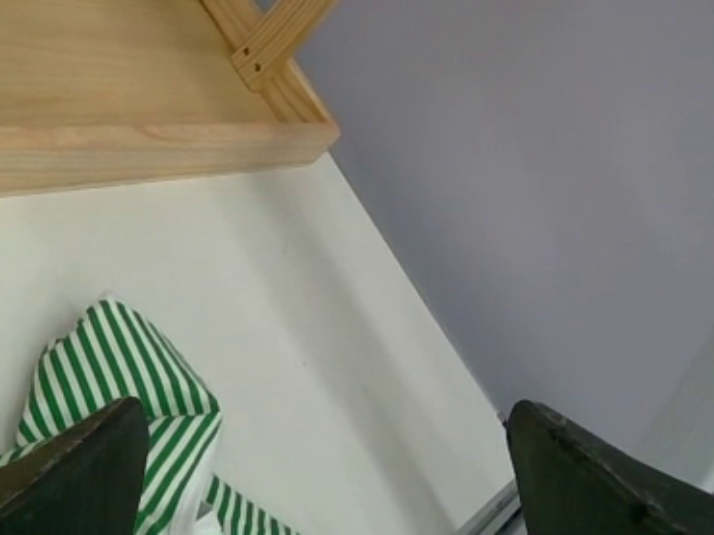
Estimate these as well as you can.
I want to know how far point (x=387, y=501) is from the camera. A rough figure will do.

Somewhere near 59 centimeters.

Compute the norm of the vector from point (x=370, y=264) to point (x=387, y=501). A rough figure will do.

I get 27 centimeters.

I need the depth offset of point (x=374, y=293) relative to point (x=160, y=201), please. A rough figure will do.

Point (x=374, y=293) is farther by 15 centimeters.

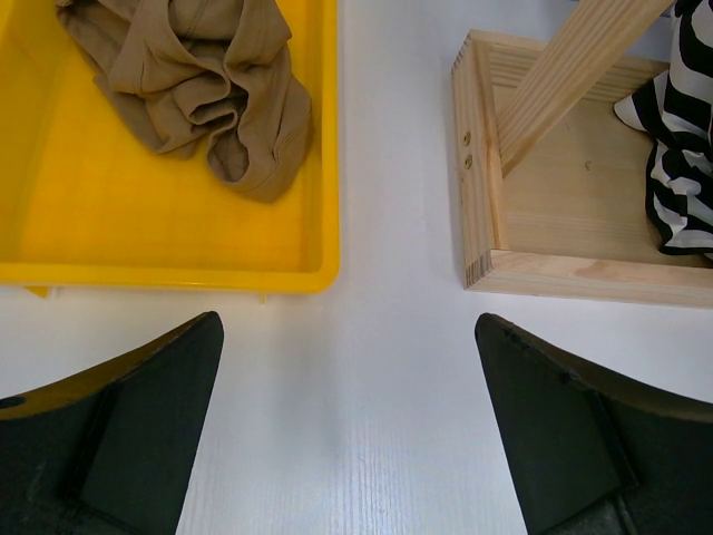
I want to know how far point (x=175, y=81) is from the camera. A rough figure will do.

Somewhere near 32 centimeters.

Compute the norm of the vector from point (x=516, y=97) to point (x=175, y=81). A rough figure will do.

I get 26 centimeters.

I need the depth offset of point (x=193, y=265) relative to point (x=195, y=332), please. A rough figure will do.

Point (x=193, y=265) is farther by 20 centimeters.

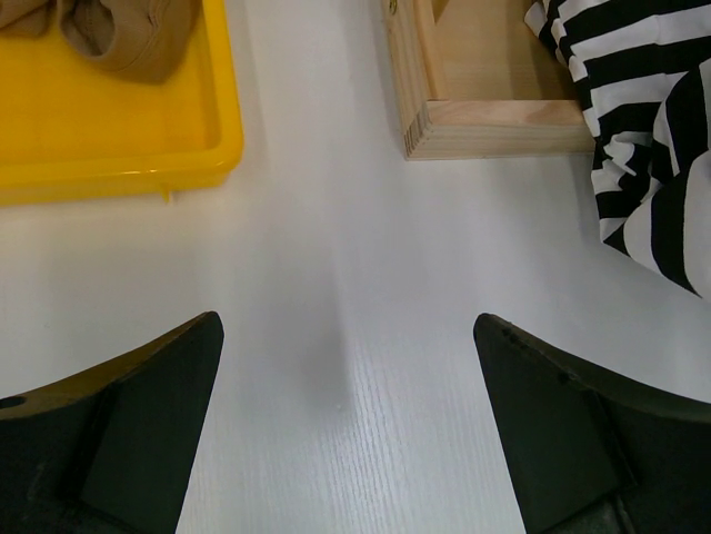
I want to know how far point (x=479, y=285) is from the camera. A rough figure will do.

Somewhere near 30 centimeters.

Compute the norm of the vector from point (x=128, y=158) to point (x=430, y=486). A rough figure will do.

I get 26 centimeters.

